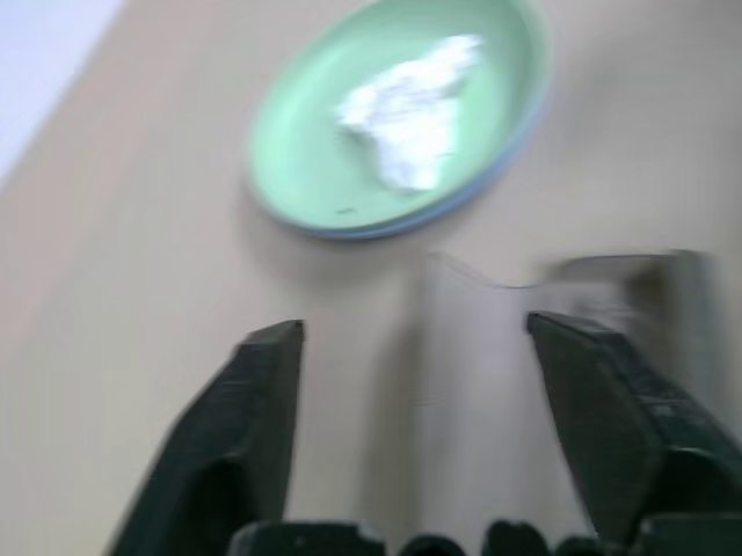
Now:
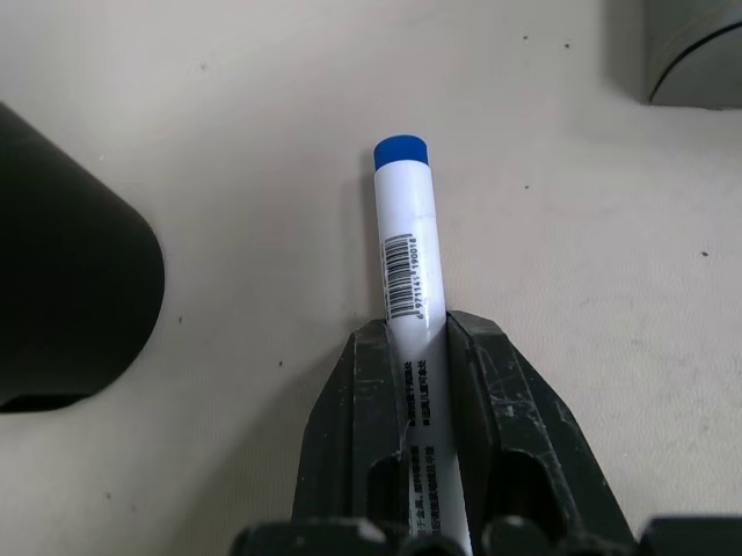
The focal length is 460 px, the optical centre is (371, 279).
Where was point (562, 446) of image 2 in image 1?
on the gripper
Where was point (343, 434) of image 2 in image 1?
on the gripper
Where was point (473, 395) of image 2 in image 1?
on the gripper
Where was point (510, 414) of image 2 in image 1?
on the gripper
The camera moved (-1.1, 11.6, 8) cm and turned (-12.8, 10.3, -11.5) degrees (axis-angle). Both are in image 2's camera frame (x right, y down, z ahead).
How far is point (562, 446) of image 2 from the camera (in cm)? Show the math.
Same point in image 1: it moves with the camera, so can't triangulate
Depth by eye ~ 6.2 cm
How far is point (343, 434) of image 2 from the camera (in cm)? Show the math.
Same point in image 1: it moves with the camera, so can't triangulate
Depth by eye ~ 6.6 cm
